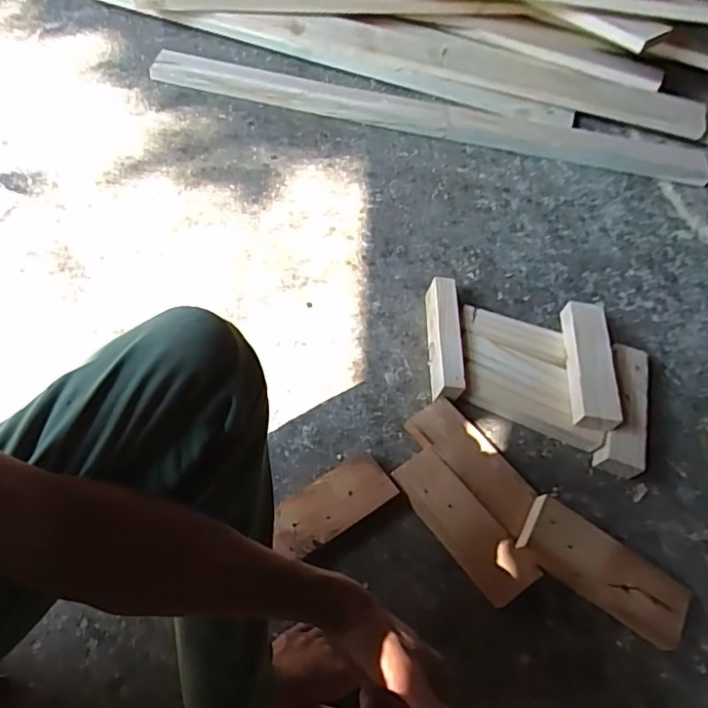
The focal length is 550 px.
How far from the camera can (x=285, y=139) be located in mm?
1167

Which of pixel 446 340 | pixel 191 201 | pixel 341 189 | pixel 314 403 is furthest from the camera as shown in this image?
pixel 341 189

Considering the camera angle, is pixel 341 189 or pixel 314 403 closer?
pixel 314 403

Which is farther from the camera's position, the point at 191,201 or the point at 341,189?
the point at 341,189

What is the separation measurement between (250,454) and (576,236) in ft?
2.925

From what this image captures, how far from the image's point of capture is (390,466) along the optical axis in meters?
0.771

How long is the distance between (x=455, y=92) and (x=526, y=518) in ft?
3.184

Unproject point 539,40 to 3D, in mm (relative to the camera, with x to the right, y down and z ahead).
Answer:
(380, -675, 1365)

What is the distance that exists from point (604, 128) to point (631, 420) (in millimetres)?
762

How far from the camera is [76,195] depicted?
96.2cm

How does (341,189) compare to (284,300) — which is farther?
(341,189)

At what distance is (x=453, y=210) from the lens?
1.122 m

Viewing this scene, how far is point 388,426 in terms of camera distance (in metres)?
0.804

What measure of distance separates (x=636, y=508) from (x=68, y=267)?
0.918m

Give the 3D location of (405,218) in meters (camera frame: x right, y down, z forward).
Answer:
(0.079, -0.242, 1.073)

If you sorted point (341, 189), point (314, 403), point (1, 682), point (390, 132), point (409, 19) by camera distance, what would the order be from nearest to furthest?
1. point (1, 682)
2. point (314, 403)
3. point (341, 189)
4. point (390, 132)
5. point (409, 19)

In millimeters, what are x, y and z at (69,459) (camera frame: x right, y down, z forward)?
(-204, 76, 358)

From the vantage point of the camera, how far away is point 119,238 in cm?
89.5

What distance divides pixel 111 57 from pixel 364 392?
98.3cm

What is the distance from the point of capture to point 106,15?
1.297 meters

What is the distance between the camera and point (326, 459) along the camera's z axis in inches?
29.83

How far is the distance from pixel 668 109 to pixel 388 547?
1.182 m

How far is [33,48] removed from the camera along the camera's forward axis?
4.021ft
